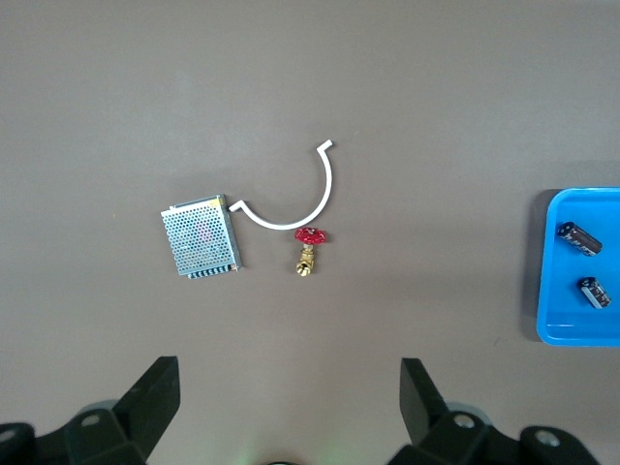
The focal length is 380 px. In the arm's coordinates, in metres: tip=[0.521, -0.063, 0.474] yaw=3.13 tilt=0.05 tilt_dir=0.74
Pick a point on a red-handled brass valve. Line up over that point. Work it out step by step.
Red-handled brass valve: pixel (311, 236)
Going straight down, the gripper lands at: (316, 242)
Error right in the picture ≈ -0.008 m
Error up in the picture ≈ 0.008 m
Picture right, in the arm's axes = (cos(yaw), sin(yaw)) = (cos(3.13), sin(3.13)) = (-1.000, 0.012)
Picture up, in the arm's axes = (-sin(yaw), cos(yaw)) = (-0.012, -1.000)
Move = error right × picture right + error up × picture up = -0.008 × (-1.000, 0.012) + 0.008 × (-0.012, -1.000) = (0.008, -0.008) m
Goal = tip + move = (0.521, -0.063) + (0.008, -0.008) = (0.529, -0.071) m
Length of the move = √(0.008² + (-0.008)²) = 0.011 m
Lined up before moving (within 0.02 m)? 0.011 < 0.02, so yes
